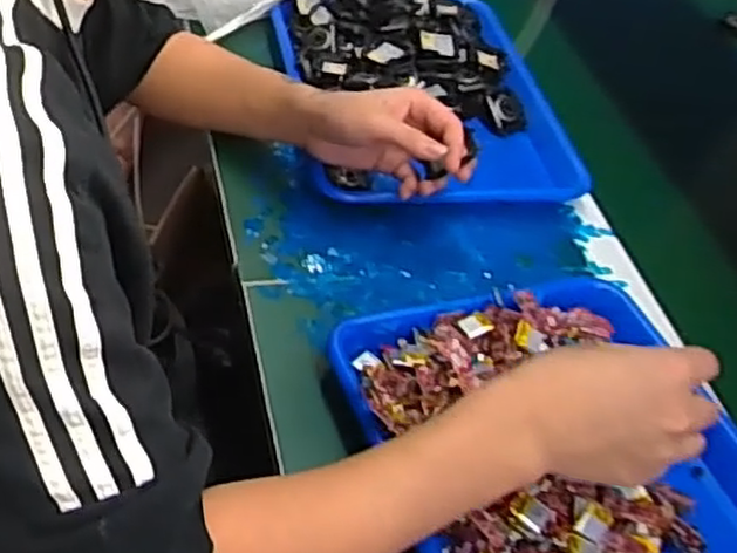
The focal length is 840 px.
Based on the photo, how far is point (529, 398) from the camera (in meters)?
0.469

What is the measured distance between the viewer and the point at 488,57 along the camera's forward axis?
86.4 cm

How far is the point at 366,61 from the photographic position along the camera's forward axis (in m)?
0.818

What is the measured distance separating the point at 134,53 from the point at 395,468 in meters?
0.461

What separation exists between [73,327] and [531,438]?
0.812ft

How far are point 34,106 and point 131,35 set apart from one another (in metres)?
0.375

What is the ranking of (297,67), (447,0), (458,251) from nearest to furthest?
(458,251), (297,67), (447,0)

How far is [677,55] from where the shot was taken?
4.063 ft

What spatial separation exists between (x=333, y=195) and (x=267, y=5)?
26.5 centimetres

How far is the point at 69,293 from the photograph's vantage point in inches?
14.94

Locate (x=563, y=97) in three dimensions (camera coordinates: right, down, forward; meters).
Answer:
(0.203, -0.197, 0.991)

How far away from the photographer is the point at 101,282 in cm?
39.8

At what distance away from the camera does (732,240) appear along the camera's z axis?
1233 mm

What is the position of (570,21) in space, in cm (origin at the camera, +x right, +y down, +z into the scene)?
(30.4, -40.4, 143.1)

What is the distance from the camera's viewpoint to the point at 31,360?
0.377 metres

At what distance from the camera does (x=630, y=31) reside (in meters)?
1.321

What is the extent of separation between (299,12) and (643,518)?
22.49 inches

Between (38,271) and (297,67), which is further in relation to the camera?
(297,67)

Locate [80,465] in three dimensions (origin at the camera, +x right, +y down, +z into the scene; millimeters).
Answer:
(-142, 93, 396)

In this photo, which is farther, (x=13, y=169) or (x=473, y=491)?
(x=473, y=491)

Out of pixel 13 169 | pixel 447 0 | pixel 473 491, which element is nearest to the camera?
pixel 13 169

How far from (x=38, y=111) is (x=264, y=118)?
0.346 metres
